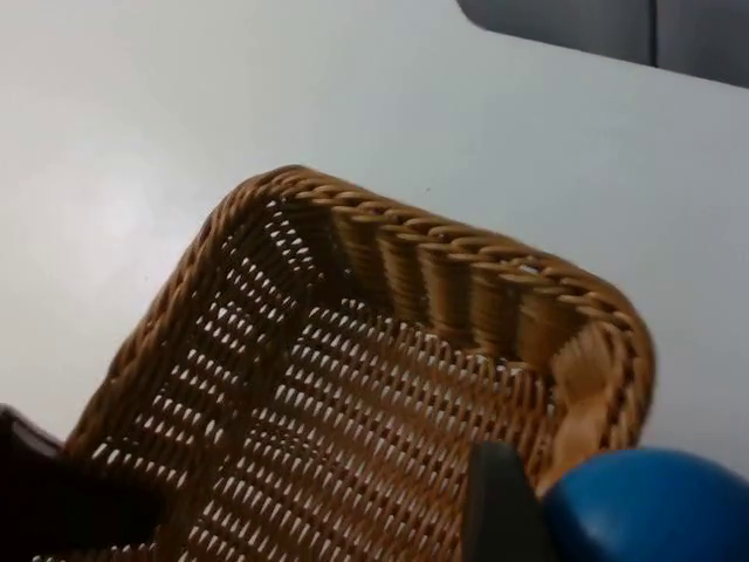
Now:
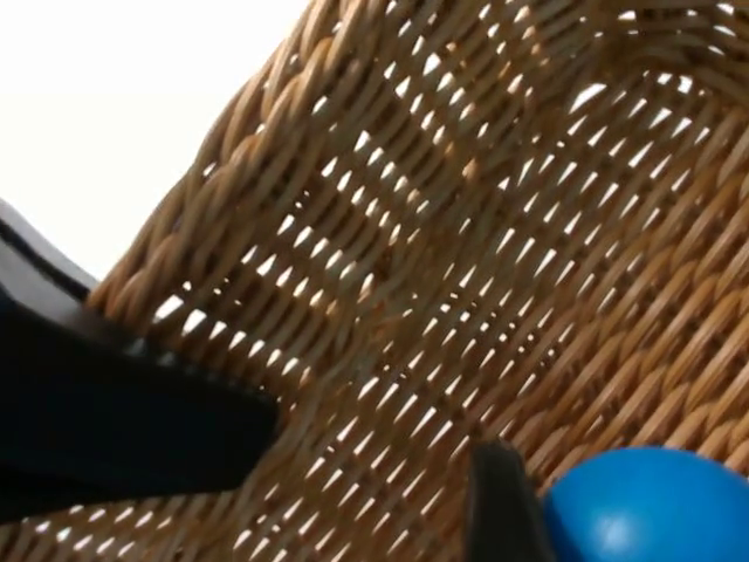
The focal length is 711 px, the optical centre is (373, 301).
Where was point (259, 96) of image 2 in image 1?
[133, 343]
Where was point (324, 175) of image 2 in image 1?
[173, 373]
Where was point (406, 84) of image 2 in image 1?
[210, 324]
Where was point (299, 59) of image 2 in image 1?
[151, 323]
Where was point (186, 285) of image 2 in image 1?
[108, 437]
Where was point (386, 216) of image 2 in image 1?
[213, 387]
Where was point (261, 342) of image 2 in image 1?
[152, 462]
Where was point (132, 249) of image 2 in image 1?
[79, 423]
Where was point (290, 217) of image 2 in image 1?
[159, 396]
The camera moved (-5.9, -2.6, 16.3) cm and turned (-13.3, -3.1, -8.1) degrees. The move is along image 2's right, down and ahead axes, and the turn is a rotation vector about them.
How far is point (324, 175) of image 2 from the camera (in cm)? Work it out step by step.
In image 1: (173, 373)
Lens distortion: small
Without the rotation = (173, 373) rotated by (13.3, 3.1, 8.1) degrees = (216, 182)
Parallax in x = 216 - 324 = -108 px
Pixels from centre = 216 - 373 = -157 px
Depth = (focal length * move right - pixels from centre * move ahead) / parallax = (711 * (-5.9) - (-157) * 16.3) / (-108) = (-4194.9 - (-2559.1)) / (-108) = -1635.8 / (-108) = 15.1 cm
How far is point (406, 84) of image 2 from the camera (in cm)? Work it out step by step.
In image 1: (210, 324)
Lens distortion: small
Without the rotation = (210, 324) rotated by (13.3, 3.1, 8.1) degrees = (257, 137)
Parallax in x = 257 - 406 = -149 px
Pixels from centre = 257 - 373 = -116 px
Depth = (focal length * move right - pixels from centre * move ahead) / parallax = (711 * (-5.9) - (-116) * 16.3) / (-149) = (-4194.9 - (-1890.8)) / (-149) = -2304.1 / (-149) = 15.5 cm
